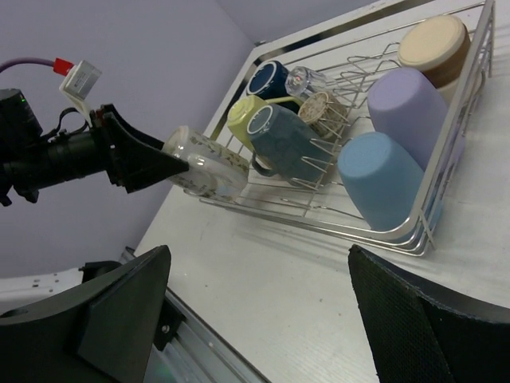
the on-screen vertical direction for getting the dark blue cup located at (266, 84) to the light blue cup located at (381, 175) is down
The vertical direction in the picture that takes the yellow-green cup located at (241, 112) to the light blue cup located at (381, 175) is down.
To reach the dark blue cup located at (266, 84), the light blue cup located at (381, 175) would have to move horizontally in the image, toward the left.
toward the yellow-green cup located at (241, 112), the camera-relative depth direction for the light blue cup located at (381, 175): farther
In the image, the yellow-green cup located at (241, 112) is, relative to the light blue cup located at (381, 175), on the left.
With the light blue cup located at (381, 175) as reference, camera depth of the dark blue cup located at (266, 84): farther.
